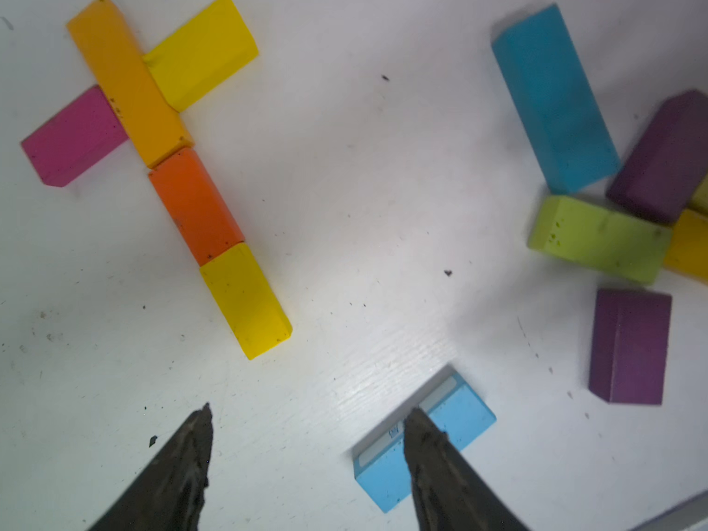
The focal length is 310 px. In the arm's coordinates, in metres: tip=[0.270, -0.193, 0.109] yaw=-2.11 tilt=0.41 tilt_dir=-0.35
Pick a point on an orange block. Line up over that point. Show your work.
Orange block: at (196, 205)
Where the gripper would land: (322, 322)
Error right in the picture ≈ -0.074 m
Error up in the picture ≈ 0.069 m
Picture right, in the arm's axes = (cos(yaw), sin(yaw)) = (cos(-2.11), sin(-2.11)) = (-0.513, -0.858)
Picture up, in the arm's axes = (-sin(yaw), cos(yaw)) = (0.858, -0.513)
Move = error right × picture right + error up × picture up = -0.074 × (-0.513, -0.858) + 0.069 × (0.858, -0.513) = (0.097, 0.028) m
Target = tip + move = (0.270, -0.193) + (0.097, 0.028) = (0.367, -0.165) m
Length of the move = √(0.097² + 0.028²) = 0.101 m
Lined up before the move (within 0.02 m)? 0.101 ≥ 0.02, so no
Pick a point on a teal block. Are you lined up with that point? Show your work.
Teal block: at (555, 99)
Where the gripper would land: (322, 322)
Error right in the picture ≈ 0.125 m
Error up in the picture ≈ 0.120 m
Picture right, in the arm's axes = (cos(yaw), sin(yaw)) = (cos(-2.11), sin(-2.11)) = (-0.513, -0.858)
Picture up, in the arm's axes = (-sin(yaw), cos(yaw)) = (0.858, -0.513)
Move = error right × picture right + error up × picture up = 0.125 × (-0.513, -0.858) + 0.120 × (0.858, -0.513) = (0.039, -0.169) m
Target = tip + move = (0.270, -0.193) + (0.039, -0.169) = (0.309, -0.362) m
Length of the move = √(0.039² + (-0.169)²) = 0.173 m
Lined up (within 0.02 m)? 0.173 ≥ 0.02, so no
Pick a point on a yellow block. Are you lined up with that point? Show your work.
Yellow block: at (247, 302)
Where the gripper would land: (322, 322)
Error right in the picture ≈ -0.045 m
Error up in the picture ≈ 0.014 m
Picture right, in the arm's axes = (cos(yaw), sin(yaw)) = (cos(-2.11), sin(-2.11)) = (-0.513, -0.858)
Picture up, in the arm's axes = (-sin(yaw), cos(yaw)) = (0.858, -0.513)
Move = error right × picture right + error up × picture up = -0.045 × (-0.513, -0.858) + 0.014 × (0.858, -0.513) = (0.035, 0.031) m
Target = tip + move = (0.270, -0.193) + (0.035, 0.031) = (0.305, -0.162) m
Length of the move = √(0.035² + 0.031²) = 0.047 m
Lined up (within 0.02 m)? 0.047 ≥ 0.02, so no
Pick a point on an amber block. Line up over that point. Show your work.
Amber block: at (128, 79)
Where the gripper would land: (322, 322)
Error right in the picture ≈ -0.112 m
Error up in the picture ≈ 0.136 m
Picture right, in the arm's axes = (cos(yaw), sin(yaw)) = (cos(-2.11), sin(-2.11)) = (-0.513, -0.858)
Picture up, in the arm's axes = (-sin(yaw), cos(yaw)) = (0.858, -0.513)
Move = error right × picture right + error up × picture up = -0.112 × (-0.513, -0.858) + 0.136 × (0.858, -0.513) = (0.174, 0.026) m
Target = tip + move = (0.270, -0.193) + (0.174, 0.026) = (0.444, -0.167) m
Length of the move = √(0.174² + 0.026²) = 0.176 m
Lined up before the move (within 0.02 m)? 0.176 ≥ 0.02, so no
